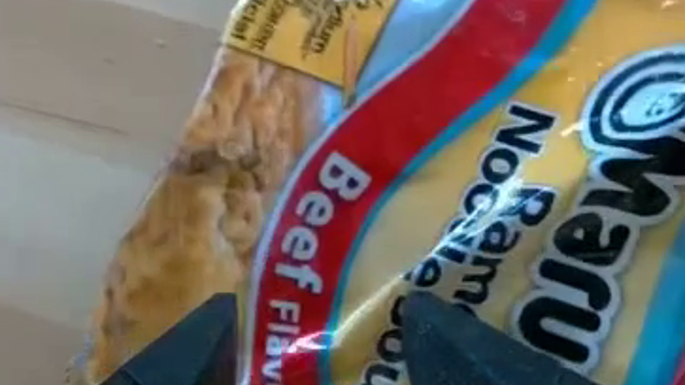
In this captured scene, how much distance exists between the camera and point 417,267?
0.344 ft

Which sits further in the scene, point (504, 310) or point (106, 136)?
point (106, 136)

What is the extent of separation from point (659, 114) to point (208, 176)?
0.077 metres

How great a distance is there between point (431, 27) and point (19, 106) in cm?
11.9

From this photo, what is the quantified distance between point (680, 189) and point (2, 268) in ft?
0.506

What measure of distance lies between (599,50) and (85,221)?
0.127 meters

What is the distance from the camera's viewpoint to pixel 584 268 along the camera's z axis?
3.94 inches

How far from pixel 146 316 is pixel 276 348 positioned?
2.8 cm

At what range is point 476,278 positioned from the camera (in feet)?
0.336

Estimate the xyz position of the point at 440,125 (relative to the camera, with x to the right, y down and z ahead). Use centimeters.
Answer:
(1.7, -1.1, 10.9)

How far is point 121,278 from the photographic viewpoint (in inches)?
4.72

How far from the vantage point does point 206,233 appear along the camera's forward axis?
0.376 feet

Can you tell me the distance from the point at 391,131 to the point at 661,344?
5.4cm

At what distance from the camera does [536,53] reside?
0.109 meters

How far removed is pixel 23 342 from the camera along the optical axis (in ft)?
0.494

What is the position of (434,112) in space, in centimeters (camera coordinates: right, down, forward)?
(1.6, -1.4, 10.9)

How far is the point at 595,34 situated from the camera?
108mm

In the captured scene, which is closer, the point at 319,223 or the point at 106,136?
the point at 319,223

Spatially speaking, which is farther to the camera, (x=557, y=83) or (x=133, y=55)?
(x=133, y=55)

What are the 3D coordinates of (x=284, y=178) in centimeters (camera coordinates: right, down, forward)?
(-1.1, -0.2, 11.2)

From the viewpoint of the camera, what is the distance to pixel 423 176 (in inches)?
4.25
